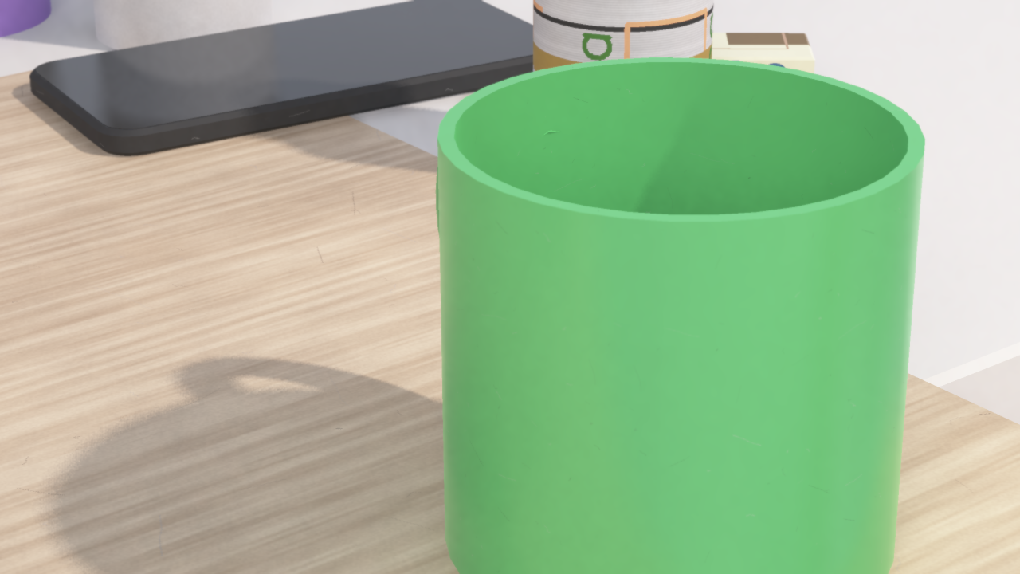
measured depth of the mug at (675, 324): 37.0 cm
the phone at (284, 73) depth value: 67.7 cm
which nearer pixel (731, 433) vs pixel (741, 161): Pixel (731, 433)
range to pixel (484, 195): 38.0 cm
deeper object, pixel (684, 419) vs pixel (119, 265): Pixel (119, 265)
camera range to pixel (449, 502): 42.1 cm
